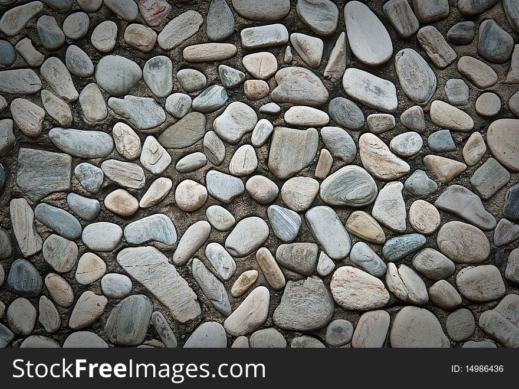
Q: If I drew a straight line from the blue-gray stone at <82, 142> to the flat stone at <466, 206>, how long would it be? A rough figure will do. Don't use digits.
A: forty-seven centimetres
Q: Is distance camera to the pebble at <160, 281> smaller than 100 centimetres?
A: yes
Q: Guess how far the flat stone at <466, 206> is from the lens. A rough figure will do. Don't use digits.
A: seventy-four centimetres
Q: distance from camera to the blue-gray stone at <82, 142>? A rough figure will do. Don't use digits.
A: seventy-four centimetres
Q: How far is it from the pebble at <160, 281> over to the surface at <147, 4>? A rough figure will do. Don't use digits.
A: thirty-three centimetres
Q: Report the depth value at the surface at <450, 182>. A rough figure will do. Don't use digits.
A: seventy-four centimetres
